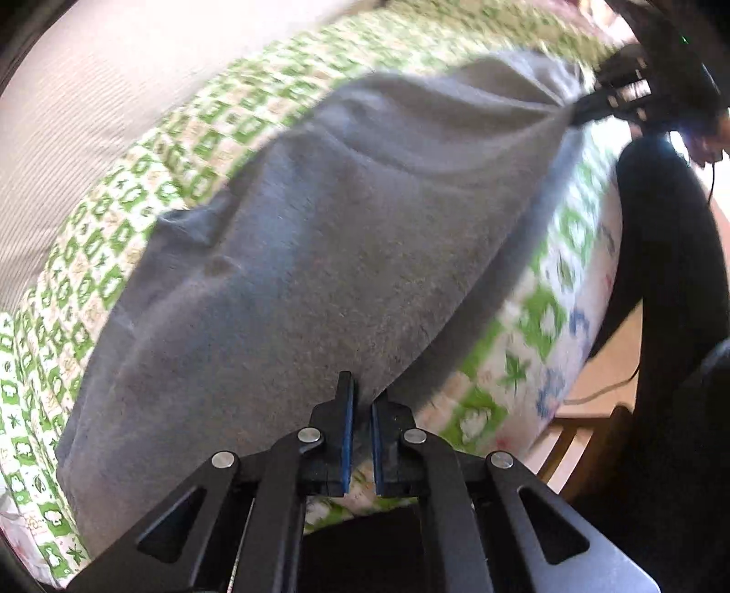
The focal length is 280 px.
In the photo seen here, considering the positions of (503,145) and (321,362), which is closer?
(321,362)

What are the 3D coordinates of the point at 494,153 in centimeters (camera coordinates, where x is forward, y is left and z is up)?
(16.6, -9.7, 11.3)

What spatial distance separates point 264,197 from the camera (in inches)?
6.82

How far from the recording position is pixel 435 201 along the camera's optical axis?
0.16 m

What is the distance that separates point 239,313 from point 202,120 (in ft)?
0.93

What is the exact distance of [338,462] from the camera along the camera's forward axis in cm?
6.7

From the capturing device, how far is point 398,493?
0.06 m

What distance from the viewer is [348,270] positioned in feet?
0.51

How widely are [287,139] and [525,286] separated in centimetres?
20.0

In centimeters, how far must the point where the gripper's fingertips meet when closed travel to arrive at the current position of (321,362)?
2.2

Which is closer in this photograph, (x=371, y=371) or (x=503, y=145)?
(x=371, y=371)

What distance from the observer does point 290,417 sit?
128mm

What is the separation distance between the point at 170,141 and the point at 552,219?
0.42 meters

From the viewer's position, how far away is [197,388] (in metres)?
0.14

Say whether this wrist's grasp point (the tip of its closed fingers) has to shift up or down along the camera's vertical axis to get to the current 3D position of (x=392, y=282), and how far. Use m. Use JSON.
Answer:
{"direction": "up", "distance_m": 0.048}

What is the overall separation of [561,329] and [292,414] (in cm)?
16.6

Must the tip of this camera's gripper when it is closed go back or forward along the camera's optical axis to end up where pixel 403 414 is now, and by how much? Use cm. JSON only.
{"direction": "back", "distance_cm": 4.1}

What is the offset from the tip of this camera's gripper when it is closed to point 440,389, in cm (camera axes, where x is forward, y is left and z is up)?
(0.7, -4.1, -0.8)

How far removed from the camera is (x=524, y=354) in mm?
140

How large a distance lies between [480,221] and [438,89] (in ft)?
0.47

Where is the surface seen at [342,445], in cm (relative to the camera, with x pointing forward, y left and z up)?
(7.3, 0.5, -3.9)

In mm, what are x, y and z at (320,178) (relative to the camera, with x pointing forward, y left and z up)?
(177, 29, 88)

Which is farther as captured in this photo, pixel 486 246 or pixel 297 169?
pixel 297 169

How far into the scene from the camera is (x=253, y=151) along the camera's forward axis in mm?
219

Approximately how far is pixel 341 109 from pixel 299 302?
6.38 inches
